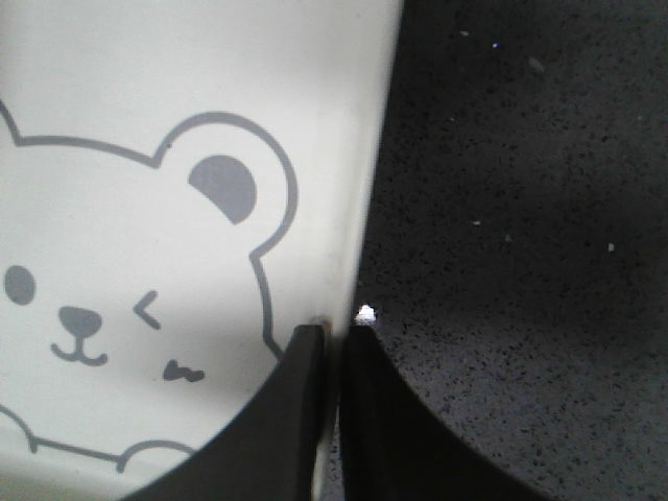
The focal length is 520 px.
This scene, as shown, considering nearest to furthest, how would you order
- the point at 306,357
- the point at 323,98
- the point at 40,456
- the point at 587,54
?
the point at 306,357 < the point at 323,98 < the point at 40,456 < the point at 587,54

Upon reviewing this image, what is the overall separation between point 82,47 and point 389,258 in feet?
0.436

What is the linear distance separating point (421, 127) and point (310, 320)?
0.349 feet

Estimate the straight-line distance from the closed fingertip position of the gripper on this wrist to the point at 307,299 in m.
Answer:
0.019

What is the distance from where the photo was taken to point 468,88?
0.662 feet

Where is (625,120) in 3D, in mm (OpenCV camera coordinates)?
(110, -42, 195)

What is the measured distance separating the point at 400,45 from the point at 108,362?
0.153m

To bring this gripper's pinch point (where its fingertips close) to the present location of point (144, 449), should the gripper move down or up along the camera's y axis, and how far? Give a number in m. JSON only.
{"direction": "down", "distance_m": 0.030}

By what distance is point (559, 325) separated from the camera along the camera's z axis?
20.5cm

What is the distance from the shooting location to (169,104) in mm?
127

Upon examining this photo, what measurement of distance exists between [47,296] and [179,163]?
5.4 centimetres

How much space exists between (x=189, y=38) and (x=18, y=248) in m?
0.074

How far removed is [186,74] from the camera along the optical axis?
0.411ft

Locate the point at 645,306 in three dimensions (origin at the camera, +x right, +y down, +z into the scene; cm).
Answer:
(12.0, 2.8, 20.0)

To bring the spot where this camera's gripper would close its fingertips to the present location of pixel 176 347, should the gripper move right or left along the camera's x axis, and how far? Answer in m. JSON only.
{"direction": "left", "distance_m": 0.042}

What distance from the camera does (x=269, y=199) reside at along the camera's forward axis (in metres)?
0.129

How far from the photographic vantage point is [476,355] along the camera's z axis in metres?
0.211

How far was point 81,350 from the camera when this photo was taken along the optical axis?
0.472 ft

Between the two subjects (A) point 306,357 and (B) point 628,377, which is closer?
(A) point 306,357

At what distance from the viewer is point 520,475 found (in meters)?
0.212

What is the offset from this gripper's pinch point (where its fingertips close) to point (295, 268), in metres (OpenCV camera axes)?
(-0.009, -0.021, 0.011)

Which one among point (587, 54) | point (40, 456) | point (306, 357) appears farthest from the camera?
point (587, 54)

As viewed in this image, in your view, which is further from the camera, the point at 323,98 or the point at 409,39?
the point at 409,39

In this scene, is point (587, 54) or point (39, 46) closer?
point (39, 46)

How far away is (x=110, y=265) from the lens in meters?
0.138

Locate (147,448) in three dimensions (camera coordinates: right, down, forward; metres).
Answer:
(-0.051, 0.060, 0.145)

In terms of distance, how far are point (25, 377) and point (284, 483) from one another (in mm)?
120
